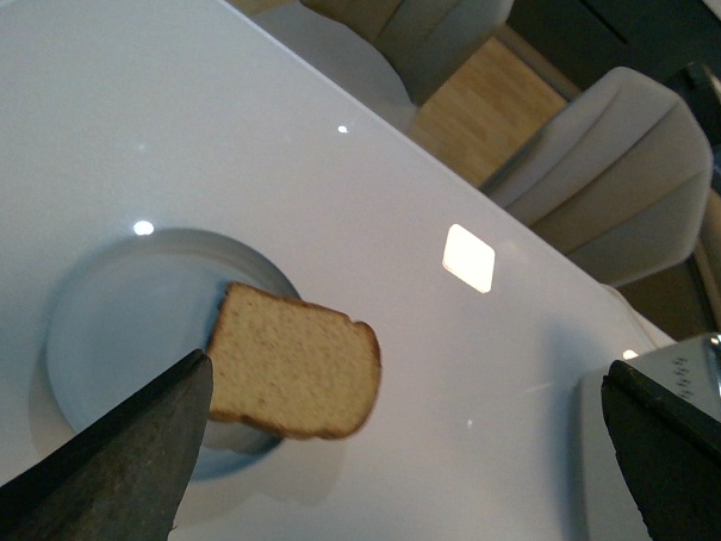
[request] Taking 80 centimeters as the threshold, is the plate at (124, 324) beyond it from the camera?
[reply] No.
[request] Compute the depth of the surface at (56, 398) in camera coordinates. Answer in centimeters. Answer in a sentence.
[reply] The range from the camera to the surface at (56, 398) is 30.2 centimeters.
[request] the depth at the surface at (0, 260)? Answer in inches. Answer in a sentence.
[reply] Seen from the camera, the surface at (0, 260) lies at a depth of 13.2 inches.
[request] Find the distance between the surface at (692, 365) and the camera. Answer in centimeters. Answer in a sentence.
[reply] Relative to the camera, the surface at (692, 365) sits at a depth of 47.6 centimeters.
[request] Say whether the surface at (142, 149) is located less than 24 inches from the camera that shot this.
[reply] Yes.
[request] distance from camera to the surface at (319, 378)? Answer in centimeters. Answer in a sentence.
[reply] The camera sees the surface at (319, 378) at a depth of 37.0 centimeters.
